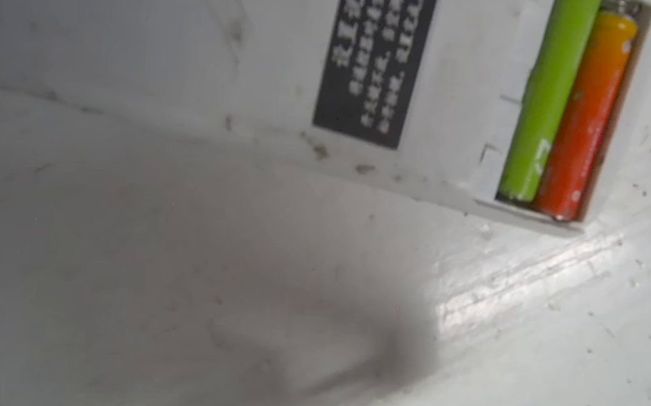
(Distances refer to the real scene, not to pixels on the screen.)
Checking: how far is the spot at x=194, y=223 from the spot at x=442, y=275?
6.0 cm.
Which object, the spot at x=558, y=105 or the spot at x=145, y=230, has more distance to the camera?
The spot at x=145, y=230.
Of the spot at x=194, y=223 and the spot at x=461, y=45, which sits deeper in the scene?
The spot at x=194, y=223.
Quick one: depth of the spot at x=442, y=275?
10.4 cm.
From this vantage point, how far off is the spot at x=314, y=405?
11.3 cm.
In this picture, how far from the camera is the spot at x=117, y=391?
11.4 cm.
